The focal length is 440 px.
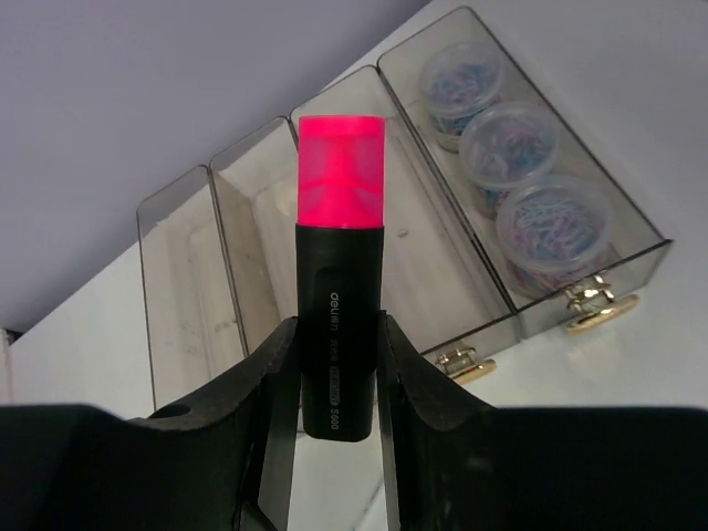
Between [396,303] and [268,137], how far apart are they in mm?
175

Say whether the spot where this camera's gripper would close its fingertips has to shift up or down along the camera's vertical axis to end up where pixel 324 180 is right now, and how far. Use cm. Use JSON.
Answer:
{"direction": "up", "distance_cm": 4.4}

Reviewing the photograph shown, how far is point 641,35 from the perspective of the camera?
319 millimetres

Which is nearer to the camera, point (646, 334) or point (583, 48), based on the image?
point (646, 334)

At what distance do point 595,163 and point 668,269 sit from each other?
0.080 m

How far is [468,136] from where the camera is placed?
28.6 cm

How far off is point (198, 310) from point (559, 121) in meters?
0.315

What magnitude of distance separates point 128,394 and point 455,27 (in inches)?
15.97

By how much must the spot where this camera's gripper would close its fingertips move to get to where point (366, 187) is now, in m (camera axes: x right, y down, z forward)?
(0.008, -0.042, -0.025)

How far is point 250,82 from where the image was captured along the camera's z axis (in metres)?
0.409

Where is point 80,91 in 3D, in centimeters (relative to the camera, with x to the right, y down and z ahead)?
(-22.4, -14.4, 35.0)

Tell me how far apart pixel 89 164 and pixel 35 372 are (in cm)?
22.5

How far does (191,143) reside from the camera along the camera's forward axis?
42.7cm

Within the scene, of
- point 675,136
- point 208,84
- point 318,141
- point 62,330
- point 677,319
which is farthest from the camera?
point 62,330

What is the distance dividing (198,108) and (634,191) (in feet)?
1.193

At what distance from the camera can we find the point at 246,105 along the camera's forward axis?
42.5 centimetres

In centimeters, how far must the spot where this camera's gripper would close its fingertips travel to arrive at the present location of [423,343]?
15.9

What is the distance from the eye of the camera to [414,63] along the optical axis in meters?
0.343

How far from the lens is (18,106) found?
0.339m

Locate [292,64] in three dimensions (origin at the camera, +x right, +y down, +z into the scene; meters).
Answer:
(-0.061, -0.195, 0.415)

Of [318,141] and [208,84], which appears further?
[208,84]

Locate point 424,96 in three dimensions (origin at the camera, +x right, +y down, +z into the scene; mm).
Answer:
(50, -125, 317)

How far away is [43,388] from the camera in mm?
432

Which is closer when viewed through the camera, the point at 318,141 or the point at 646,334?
the point at 318,141

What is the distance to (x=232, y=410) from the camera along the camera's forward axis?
7.2 centimetres

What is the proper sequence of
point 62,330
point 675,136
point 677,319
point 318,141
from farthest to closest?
point 62,330, point 675,136, point 677,319, point 318,141

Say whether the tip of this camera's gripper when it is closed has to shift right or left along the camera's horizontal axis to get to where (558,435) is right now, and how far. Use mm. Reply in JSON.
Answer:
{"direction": "right", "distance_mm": 20}
